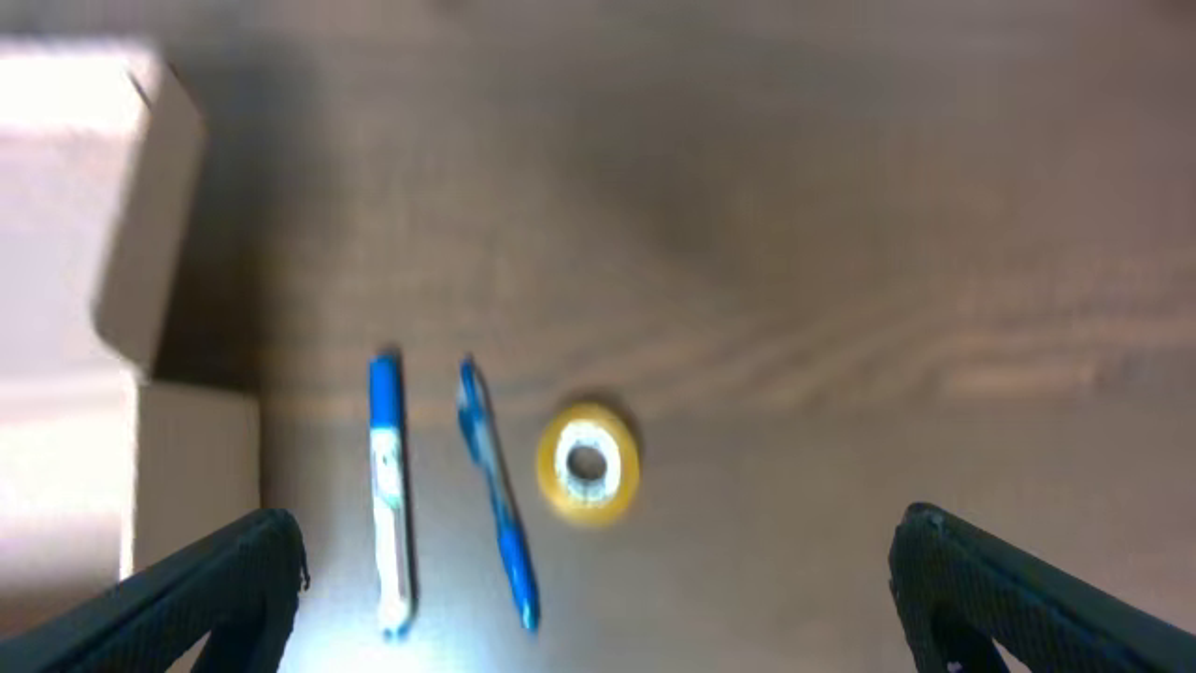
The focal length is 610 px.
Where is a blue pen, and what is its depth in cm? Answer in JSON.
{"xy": [475, 417], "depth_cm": 32.4}
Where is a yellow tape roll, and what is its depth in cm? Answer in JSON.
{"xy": [587, 464], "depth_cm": 32.3}
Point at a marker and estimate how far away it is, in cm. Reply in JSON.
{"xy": [387, 479], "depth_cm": 30.7}
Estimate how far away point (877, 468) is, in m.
0.340
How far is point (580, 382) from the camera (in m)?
0.336
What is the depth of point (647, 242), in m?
0.352
